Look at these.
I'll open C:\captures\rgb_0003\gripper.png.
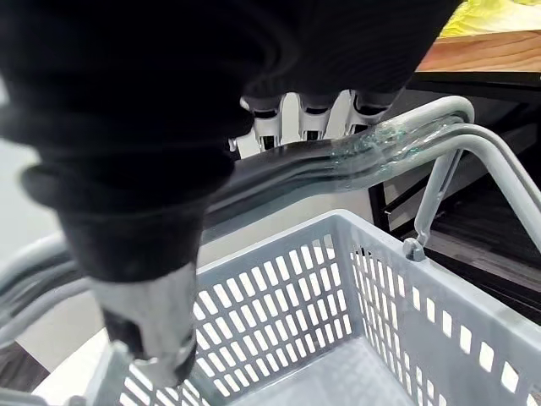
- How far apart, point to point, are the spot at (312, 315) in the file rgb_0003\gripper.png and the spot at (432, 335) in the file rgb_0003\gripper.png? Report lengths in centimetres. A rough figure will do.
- Approximately 15 centimeters.
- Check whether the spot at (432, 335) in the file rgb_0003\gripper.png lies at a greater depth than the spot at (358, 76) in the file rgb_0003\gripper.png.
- Yes.
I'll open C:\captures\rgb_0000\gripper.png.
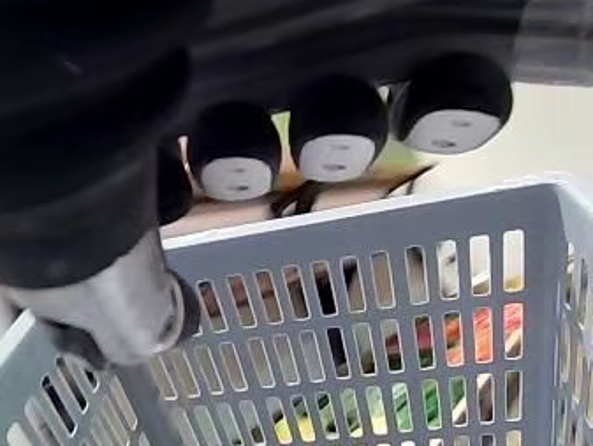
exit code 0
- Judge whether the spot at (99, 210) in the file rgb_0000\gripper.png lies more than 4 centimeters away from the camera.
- Yes.
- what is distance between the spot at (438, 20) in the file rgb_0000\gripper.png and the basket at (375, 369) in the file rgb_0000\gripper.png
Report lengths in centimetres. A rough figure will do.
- Approximately 26 centimeters.
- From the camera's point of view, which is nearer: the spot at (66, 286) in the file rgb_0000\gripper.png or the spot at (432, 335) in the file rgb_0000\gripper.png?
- The spot at (66, 286) in the file rgb_0000\gripper.png.
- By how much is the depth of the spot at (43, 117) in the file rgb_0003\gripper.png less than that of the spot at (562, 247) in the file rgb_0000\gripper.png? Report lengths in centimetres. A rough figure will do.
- 23 centimeters.
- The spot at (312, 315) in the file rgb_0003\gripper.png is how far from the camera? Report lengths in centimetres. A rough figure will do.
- Approximately 32 centimeters.
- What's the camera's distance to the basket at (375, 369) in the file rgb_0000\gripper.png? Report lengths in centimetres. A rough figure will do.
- Approximately 32 centimeters.
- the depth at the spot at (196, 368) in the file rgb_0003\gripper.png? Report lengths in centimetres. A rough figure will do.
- Approximately 29 centimeters.
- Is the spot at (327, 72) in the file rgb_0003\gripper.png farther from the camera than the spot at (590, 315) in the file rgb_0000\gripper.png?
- No.
